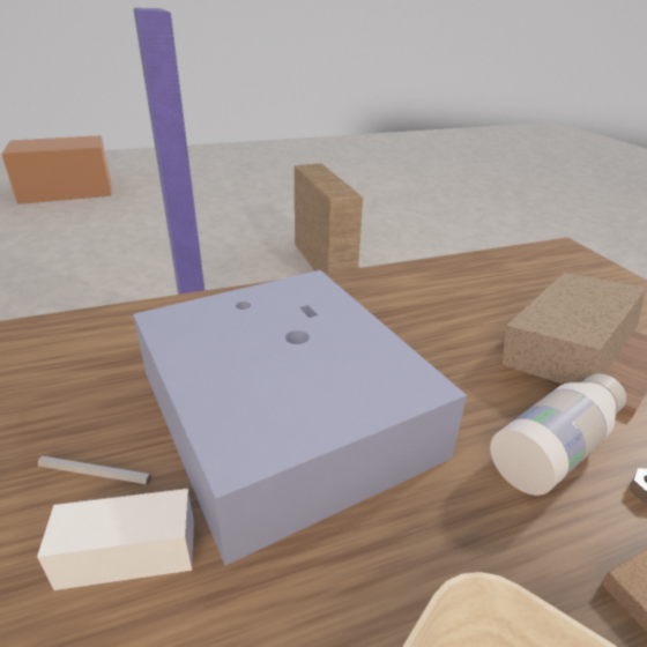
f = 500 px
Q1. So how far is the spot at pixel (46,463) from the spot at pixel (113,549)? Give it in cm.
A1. 10.4 cm

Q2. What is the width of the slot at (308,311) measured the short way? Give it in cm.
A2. 0.8 cm

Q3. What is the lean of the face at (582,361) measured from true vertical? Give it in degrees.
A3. 0 degrees

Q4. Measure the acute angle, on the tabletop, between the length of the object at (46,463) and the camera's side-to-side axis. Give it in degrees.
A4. 10 degrees

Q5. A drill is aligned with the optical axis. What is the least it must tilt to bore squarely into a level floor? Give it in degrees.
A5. 57 degrees

